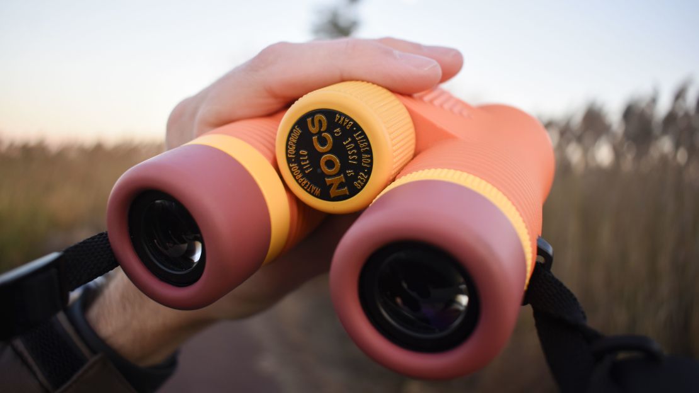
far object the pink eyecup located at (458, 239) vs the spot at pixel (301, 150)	the spot at pixel (301, 150)
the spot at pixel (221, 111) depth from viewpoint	204 mm
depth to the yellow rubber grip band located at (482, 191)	143 mm
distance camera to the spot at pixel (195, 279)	160 mm
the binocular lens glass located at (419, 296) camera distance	141 mm
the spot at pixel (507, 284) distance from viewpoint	126 mm
